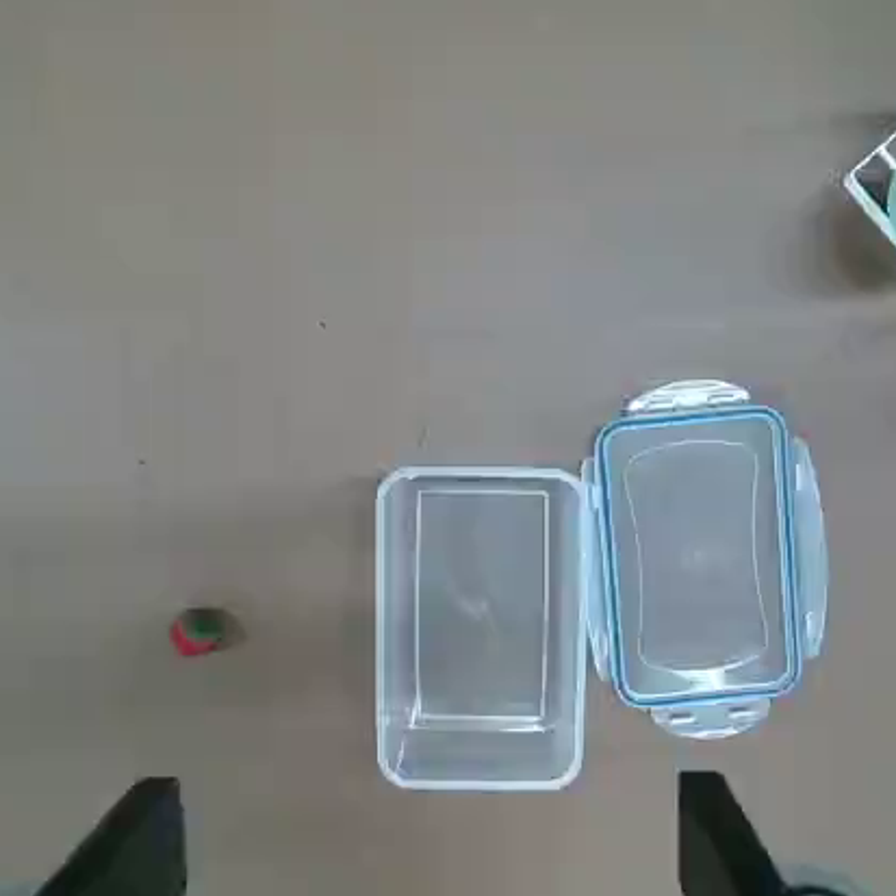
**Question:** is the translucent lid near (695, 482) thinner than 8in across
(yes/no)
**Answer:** yes

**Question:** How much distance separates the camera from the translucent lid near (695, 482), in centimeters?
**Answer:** I'd estimate 57.4cm.

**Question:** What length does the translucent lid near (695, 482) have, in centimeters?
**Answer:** I'd say 19.6cm.

